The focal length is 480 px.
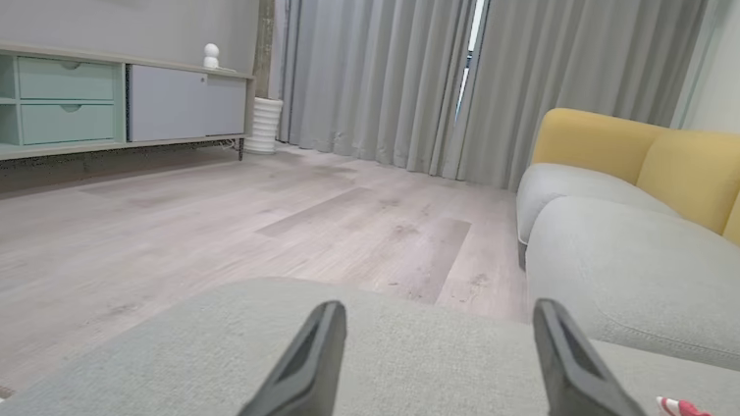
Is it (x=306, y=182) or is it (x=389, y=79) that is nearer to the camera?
(x=306, y=182)

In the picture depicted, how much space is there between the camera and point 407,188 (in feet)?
10.012

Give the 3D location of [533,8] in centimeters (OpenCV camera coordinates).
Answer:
(115.6, -140.9, 346.9)

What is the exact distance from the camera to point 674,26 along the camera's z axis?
3.227 metres

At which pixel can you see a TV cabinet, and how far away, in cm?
[5,100], 169.9 cm

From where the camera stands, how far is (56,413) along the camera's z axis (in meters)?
0.290

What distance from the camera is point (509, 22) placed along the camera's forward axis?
138.86 inches

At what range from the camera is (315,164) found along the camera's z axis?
3.435m

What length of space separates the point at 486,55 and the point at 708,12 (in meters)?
1.506

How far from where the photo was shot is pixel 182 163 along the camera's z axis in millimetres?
2744

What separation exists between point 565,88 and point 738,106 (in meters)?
1.331

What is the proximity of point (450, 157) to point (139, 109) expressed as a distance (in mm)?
2231

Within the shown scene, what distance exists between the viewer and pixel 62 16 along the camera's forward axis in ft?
7.301

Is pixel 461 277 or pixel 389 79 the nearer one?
pixel 461 277

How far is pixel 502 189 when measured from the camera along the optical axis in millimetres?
3690

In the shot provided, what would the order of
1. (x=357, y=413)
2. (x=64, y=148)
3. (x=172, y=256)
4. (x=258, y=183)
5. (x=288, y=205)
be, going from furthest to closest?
(x=258, y=183), (x=288, y=205), (x=64, y=148), (x=172, y=256), (x=357, y=413)

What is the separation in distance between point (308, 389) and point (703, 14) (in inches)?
160.56

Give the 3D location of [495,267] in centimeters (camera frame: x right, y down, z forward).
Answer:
(48.3, 22.7, 181.1)
